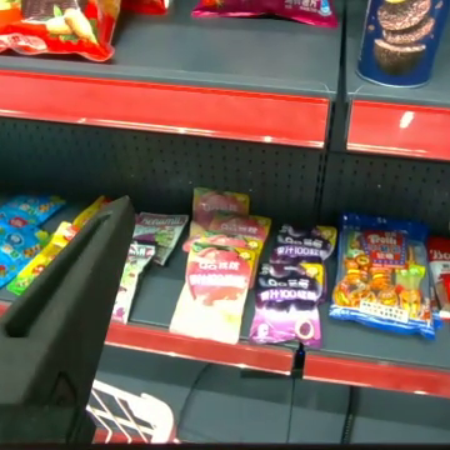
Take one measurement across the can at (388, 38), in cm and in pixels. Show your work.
True size ~ 6.0 cm
Opposite edges: (362, 34), (436, 46)
Size in pixels = sqrt((436 - 362)**2 + (46 - 34)**2) = 75 px
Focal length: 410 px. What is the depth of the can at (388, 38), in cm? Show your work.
Distance = focal length * true size / size in pixels = 410 * 6.0 / 75 = 32.8 cm
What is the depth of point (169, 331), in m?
0.622
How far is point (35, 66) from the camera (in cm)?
35.0
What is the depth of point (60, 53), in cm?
36.2
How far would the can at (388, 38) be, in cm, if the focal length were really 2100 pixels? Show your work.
Distance = focal length * true size / size in pixels = 2100 * 6.0 / 75 = 168.0 cm
